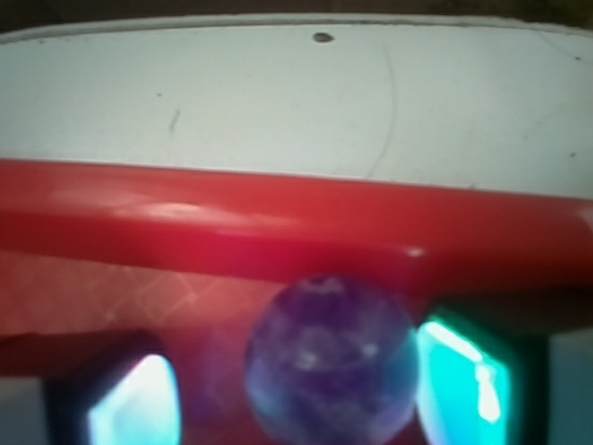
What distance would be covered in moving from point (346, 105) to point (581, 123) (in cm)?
5.2

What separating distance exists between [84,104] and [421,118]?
0.267 feet

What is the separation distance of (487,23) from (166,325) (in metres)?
0.102

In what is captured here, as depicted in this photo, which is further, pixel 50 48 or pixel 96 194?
pixel 50 48

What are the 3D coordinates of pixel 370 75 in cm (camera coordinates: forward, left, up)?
(8.1, -1.7, 3.4)

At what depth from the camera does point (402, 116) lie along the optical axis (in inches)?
3.09

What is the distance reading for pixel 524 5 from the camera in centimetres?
8.3

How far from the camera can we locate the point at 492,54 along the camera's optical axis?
0.079 m

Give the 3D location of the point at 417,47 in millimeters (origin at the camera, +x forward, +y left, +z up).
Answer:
(81, -28, 41)

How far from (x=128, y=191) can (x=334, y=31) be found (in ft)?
0.196

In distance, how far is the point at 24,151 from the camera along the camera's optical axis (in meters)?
0.086

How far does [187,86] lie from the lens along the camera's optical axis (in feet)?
0.278

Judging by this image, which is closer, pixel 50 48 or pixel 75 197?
pixel 75 197

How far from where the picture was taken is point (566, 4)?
3.18 inches

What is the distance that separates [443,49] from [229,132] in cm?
5.3

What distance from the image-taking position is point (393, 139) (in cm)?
7.8

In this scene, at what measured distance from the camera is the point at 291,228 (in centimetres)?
6.3

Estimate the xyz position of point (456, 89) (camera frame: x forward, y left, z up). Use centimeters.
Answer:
(7.8, -3.6, 3.0)

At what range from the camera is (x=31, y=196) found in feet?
0.225

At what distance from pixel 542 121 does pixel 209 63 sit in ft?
0.254
